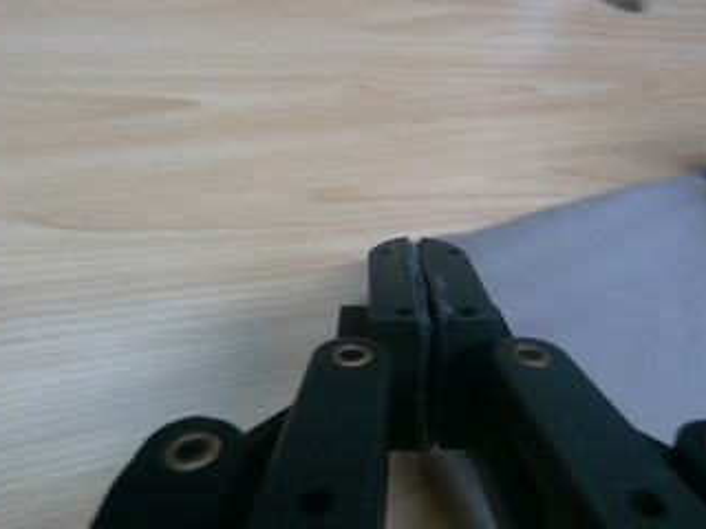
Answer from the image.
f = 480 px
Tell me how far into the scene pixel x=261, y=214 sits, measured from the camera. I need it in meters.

Its depth is about 0.172 m.

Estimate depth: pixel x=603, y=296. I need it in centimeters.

I'd estimate 16.7 cm.

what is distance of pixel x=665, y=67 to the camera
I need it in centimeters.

30.3 cm or so.

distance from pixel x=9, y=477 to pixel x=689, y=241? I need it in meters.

Looks like 0.245 m.

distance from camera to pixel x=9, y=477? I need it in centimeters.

The depth is 11.6 cm.

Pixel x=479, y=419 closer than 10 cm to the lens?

Yes

